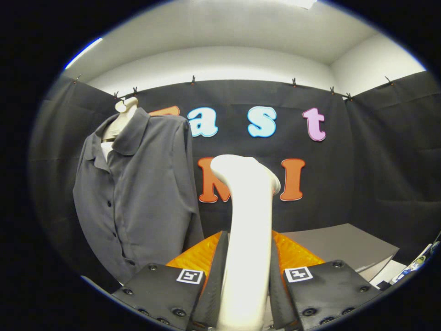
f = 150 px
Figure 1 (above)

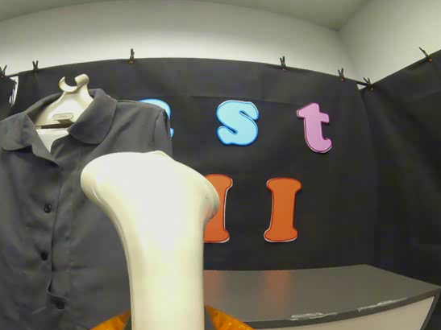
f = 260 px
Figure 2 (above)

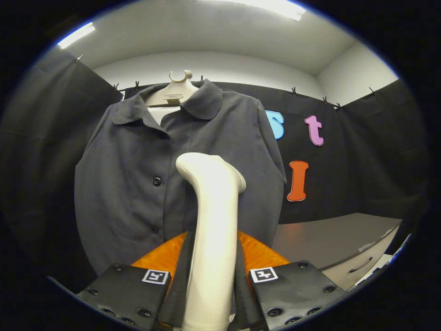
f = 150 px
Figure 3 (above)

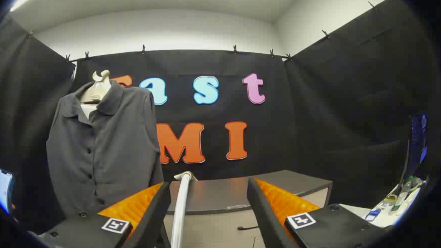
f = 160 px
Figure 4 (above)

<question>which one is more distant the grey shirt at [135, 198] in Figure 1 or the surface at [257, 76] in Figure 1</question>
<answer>the surface at [257, 76] in Figure 1</answer>
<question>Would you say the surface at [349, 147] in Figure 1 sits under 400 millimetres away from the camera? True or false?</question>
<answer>false</answer>
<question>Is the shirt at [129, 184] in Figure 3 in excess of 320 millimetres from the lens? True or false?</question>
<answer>false</answer>
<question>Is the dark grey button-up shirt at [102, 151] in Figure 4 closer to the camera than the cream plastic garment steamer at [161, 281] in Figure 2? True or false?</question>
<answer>false</answer>
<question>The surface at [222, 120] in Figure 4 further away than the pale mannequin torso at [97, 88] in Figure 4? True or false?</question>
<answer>true</answer>
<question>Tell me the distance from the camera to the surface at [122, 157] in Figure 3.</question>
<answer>roughly 255 millimetres</answer>
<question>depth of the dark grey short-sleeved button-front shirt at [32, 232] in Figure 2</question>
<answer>roughly 376 millimetres</answer>
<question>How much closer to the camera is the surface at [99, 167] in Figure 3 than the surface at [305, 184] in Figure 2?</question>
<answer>969 millimetres</answer>
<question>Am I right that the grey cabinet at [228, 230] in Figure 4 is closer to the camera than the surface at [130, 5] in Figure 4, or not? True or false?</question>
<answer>true</answer>
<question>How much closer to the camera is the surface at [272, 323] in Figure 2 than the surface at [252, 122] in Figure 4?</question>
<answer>937 millimetres</answer>
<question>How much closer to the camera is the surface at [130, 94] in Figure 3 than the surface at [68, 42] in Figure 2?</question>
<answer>561 millimetres</answer>
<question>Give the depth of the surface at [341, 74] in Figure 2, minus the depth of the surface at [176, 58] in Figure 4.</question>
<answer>204 millimetres</answer>
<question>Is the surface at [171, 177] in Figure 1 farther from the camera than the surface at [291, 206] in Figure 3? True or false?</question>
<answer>false</answer>
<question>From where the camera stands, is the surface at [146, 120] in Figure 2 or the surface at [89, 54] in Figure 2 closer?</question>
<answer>the surface at [146, 120] in Figure 2</answer>
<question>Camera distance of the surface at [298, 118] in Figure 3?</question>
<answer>roughly 1043 millimetres</answer>
